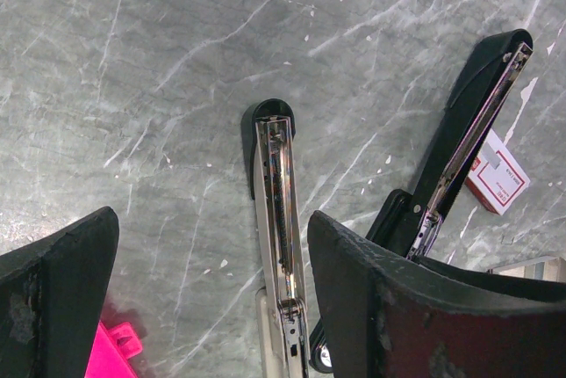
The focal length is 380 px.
How far to the left or right of where the gripper is pointing is the stapler at 470,132, in m? Format: JSON Use signs: + is right.
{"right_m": 0.176}

How far must I push the gripper forward so the fingertips line up with the stapler at 470,132, in m? Format: JSON
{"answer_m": 0.107}

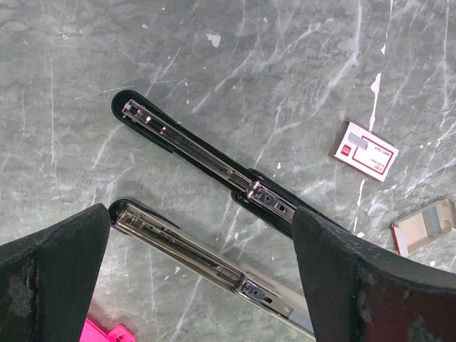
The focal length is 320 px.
How far to the left or right of where the gripper is pointing is the small red-and-white box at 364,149, in m? Format: JSON Use signs: + is right.
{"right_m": 0.162}

How far must I push the gripper forward so the fingertips line up with the open cardboard tray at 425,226, in m? Format: JSON
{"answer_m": 0.099}

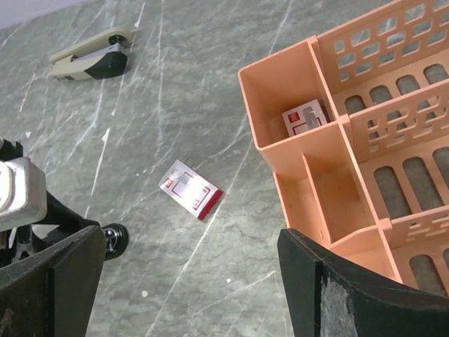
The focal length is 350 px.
How far must I push the gripper forward so the fingertips line up with the box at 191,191, in m? Format: JSON
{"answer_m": 0.160}

